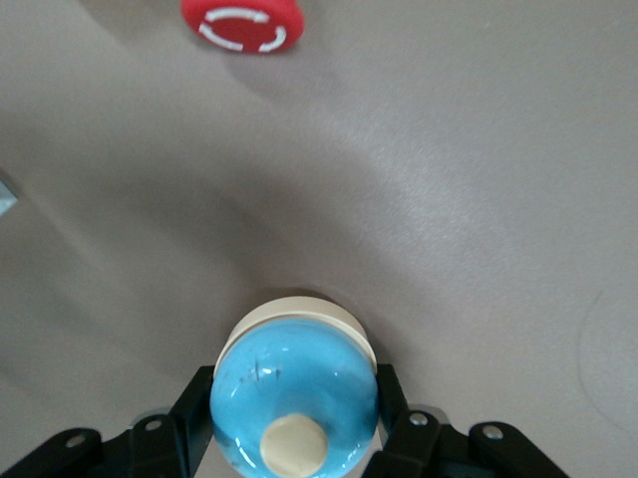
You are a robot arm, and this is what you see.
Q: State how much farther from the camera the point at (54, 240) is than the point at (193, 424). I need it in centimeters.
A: 2.8 cm
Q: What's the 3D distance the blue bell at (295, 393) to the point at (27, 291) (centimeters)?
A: 11.9 cm
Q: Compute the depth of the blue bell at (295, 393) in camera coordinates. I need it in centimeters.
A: 11.7 cm
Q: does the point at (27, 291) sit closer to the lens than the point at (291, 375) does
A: no
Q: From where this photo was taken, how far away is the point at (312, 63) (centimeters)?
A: 14.2 cm
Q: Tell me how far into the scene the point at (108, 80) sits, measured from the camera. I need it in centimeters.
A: 14.2 cm
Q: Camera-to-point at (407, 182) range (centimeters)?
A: 14.9 cm
